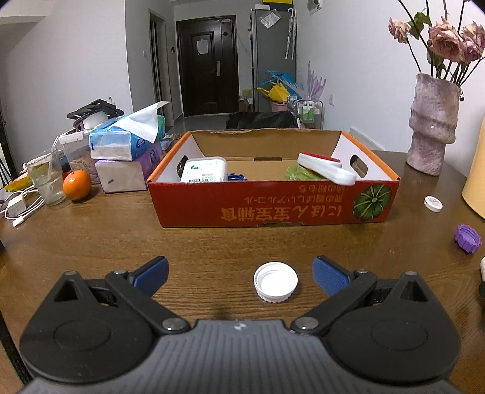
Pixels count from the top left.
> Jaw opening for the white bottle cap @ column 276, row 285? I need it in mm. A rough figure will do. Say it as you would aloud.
forty-two millimetres
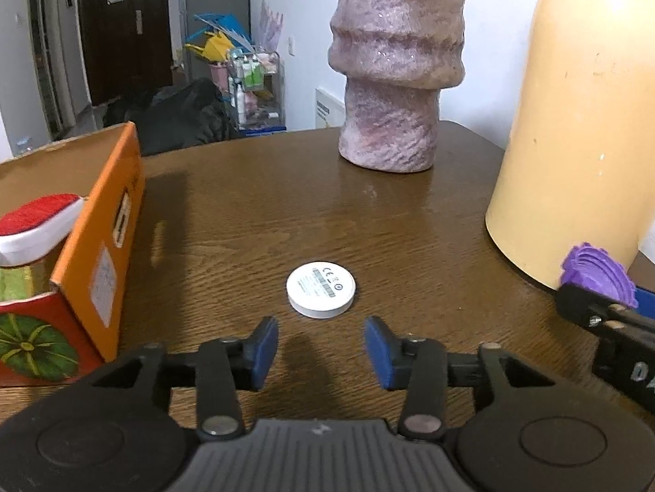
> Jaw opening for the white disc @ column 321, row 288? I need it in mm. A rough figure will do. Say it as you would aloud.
forty-one millimetres
